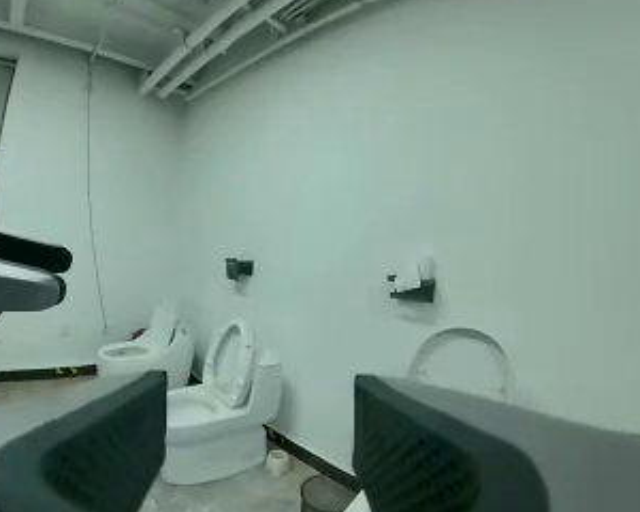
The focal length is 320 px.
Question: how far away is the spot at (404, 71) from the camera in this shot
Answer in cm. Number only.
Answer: 140.9

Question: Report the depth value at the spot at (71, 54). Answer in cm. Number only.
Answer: 192.0

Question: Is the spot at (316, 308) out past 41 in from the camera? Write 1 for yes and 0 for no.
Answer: 1

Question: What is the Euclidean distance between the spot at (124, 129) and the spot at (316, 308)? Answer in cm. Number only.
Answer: 230.0

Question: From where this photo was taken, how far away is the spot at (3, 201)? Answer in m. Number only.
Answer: 1.665

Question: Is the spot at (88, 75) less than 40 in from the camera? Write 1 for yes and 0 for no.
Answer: 0

